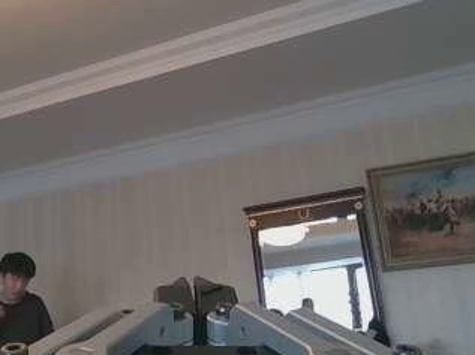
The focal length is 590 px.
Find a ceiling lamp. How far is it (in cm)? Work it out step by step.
Pixel: (279, 237)
Opposite edges: (260, 239), (306, 233)
Apparent size = sqrt((306 - 260)^2 + (239 - 233)^2) = 46 px
True size: about 28.6 cm
Depth = focal length * true size / apparent size = 590 * 28.6 / 46 = 366.8 cm
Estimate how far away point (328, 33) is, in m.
2.905
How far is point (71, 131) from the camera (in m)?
3.915
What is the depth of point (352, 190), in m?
3.521
